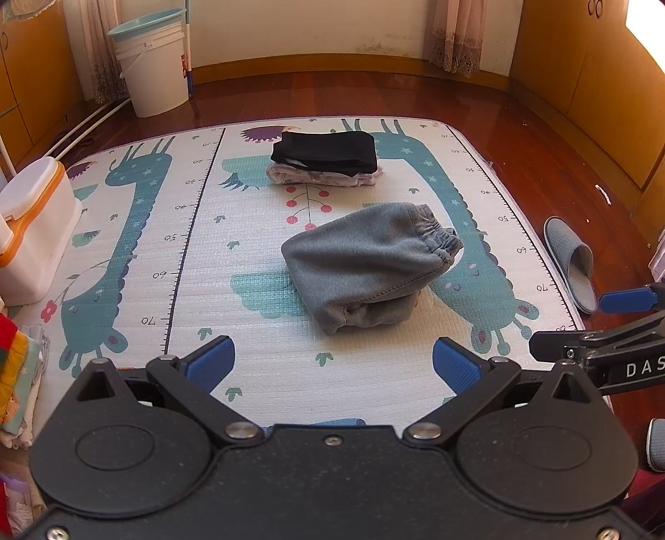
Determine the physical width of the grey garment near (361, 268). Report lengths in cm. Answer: 25.4
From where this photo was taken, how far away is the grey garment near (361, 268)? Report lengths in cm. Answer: 47.1
